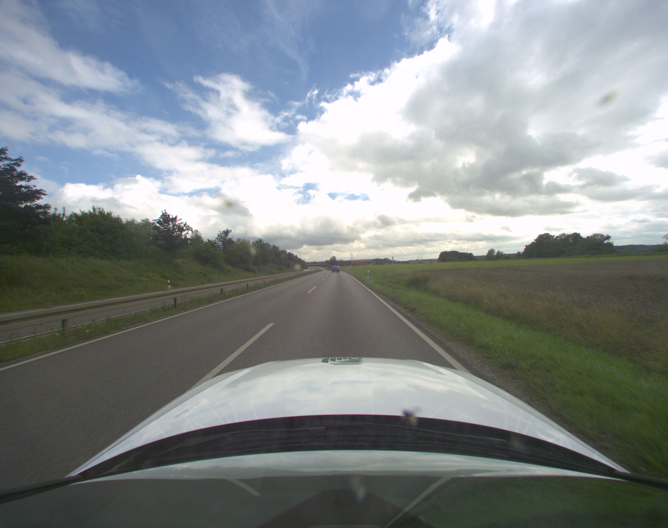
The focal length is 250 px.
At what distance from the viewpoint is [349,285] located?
19134 millimetres

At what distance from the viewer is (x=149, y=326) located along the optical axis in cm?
678

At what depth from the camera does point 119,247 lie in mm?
33176

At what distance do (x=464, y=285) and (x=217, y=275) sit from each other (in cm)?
4078

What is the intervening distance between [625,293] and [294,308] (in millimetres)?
10219

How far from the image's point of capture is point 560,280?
468 inches

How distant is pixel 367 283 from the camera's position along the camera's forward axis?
1949cm

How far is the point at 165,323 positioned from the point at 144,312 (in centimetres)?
265

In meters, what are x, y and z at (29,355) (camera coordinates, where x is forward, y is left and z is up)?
(4.74, 5.86, -1.74)

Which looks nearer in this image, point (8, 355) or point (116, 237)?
point (8, 355)

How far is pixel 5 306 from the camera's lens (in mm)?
14833

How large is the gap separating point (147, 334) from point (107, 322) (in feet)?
10.2

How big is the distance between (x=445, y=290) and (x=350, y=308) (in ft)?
21.2

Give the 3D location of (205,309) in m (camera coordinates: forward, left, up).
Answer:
(9.45, 5.05, -1.75)

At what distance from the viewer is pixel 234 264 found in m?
56.6

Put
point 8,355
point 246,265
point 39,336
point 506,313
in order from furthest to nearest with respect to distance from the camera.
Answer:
point 246,265
point 506,313
point 39,336
point 8,355

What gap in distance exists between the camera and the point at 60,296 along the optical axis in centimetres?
1789

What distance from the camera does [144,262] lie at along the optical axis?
3142 centimetres

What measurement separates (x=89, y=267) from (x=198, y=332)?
27.1m

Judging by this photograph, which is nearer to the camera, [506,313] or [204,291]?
[506,313]

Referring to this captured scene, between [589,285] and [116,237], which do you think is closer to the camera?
[589,285]

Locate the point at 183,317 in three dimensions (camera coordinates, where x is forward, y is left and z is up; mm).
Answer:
(8178, 5079, -1777)

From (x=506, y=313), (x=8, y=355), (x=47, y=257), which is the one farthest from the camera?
(x=47, y=257)
